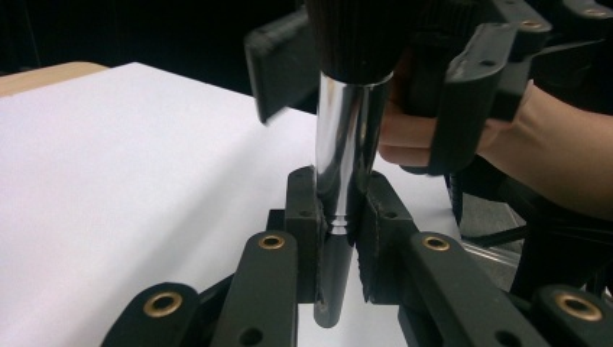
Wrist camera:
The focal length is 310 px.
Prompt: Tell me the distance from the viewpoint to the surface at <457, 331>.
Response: 1.9in

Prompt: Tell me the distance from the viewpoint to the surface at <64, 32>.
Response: 46.1in

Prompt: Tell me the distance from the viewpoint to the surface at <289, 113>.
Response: 18.3in

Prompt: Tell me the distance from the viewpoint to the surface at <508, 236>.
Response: 54.4in

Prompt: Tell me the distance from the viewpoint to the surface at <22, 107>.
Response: 12.9in

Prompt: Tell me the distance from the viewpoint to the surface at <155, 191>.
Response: 10.5in

